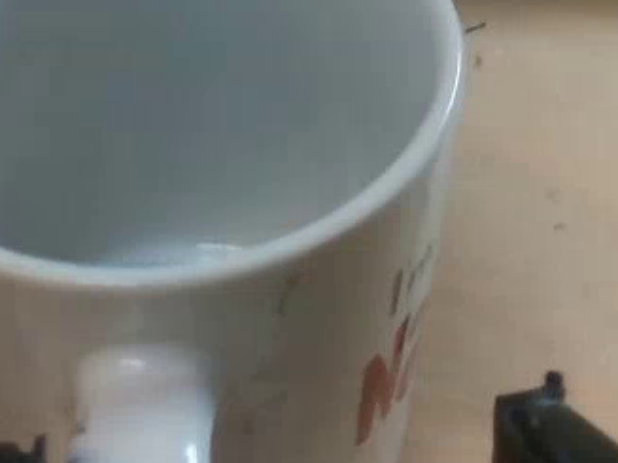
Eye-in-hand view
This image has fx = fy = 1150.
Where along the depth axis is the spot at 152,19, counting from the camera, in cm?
19.3 centimetres.

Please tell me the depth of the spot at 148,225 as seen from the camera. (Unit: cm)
23.1 centimetres.

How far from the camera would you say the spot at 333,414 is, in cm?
16.4 centimetres.

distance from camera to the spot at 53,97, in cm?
19.6 centimetres.

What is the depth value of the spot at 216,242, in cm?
23.3 centimetres.

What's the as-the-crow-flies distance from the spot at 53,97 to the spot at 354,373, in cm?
7.5 centimetres.

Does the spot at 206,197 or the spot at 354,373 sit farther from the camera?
The spot at 206,197.

